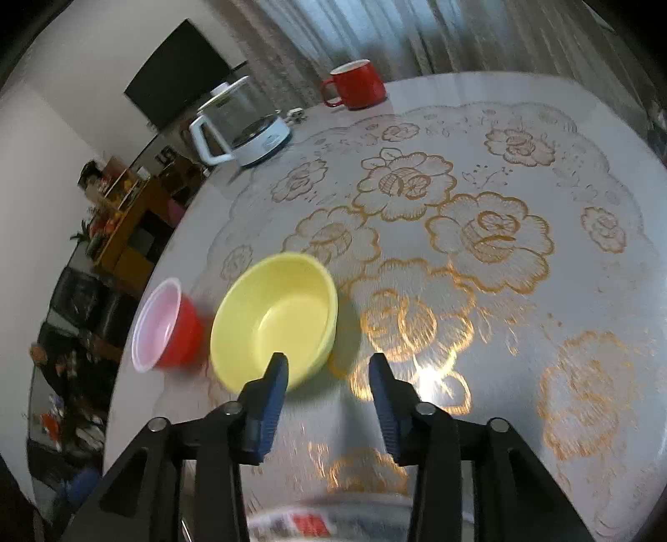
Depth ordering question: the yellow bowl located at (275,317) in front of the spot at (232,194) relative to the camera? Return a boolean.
True
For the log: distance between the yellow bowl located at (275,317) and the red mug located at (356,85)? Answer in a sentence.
As the crow flies, the yellow bowl located at (275,317) to the red mug located at (356,85) is 16.5 inches.
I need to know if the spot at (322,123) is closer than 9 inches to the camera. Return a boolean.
False
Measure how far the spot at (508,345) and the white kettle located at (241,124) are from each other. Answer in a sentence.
The distance separating the spot at (508,345) and the white kettle located at (241,124) is roughly 20.2 inches.
